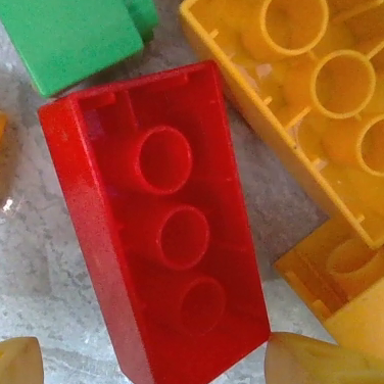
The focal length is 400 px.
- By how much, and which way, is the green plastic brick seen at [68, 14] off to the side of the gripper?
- 0.6 in left
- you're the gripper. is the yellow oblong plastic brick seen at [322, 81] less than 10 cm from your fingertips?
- yes
